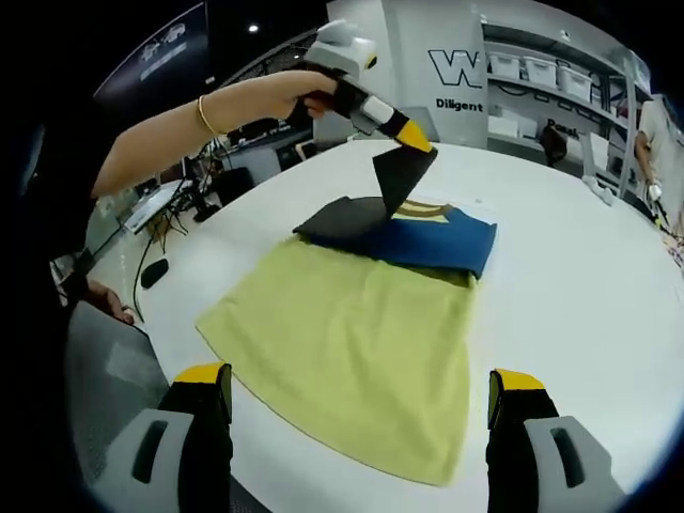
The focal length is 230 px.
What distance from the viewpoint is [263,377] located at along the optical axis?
21.1 centimetres

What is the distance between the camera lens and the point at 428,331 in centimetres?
22.7

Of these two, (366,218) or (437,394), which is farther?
(366,218)

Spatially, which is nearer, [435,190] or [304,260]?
[304,260]

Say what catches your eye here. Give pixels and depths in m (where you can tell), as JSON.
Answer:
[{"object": "brown-trimmed collar", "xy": [424, 210], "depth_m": 0.416}, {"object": "blue sleeve", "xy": [428, 244], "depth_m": 0.329}, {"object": "garment", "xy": [353, 342], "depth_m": 0.233}, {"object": "white worktop", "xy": [599, 289]}, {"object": "black sleeve", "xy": [369, 203], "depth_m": 0.462}]

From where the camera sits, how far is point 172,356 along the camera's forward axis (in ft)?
0.776

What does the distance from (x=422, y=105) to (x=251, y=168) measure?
6.792 ft

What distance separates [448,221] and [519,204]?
0.749ft

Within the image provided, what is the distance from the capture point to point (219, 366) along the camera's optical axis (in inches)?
3.57

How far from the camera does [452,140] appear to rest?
2103mm

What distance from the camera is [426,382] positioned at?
0.608 ft

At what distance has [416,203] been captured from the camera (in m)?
0.442

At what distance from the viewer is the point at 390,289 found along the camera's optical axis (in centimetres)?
28.2

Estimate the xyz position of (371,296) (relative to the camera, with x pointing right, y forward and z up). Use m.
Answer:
(0.021, 0.278, -0.036)

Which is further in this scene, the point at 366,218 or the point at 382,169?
the point at 366,218

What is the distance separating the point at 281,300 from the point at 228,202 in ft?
9.169

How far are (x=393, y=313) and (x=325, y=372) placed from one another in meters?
0.101

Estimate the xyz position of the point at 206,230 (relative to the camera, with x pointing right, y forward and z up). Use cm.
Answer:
(-42.0, 53.8, 10.6)
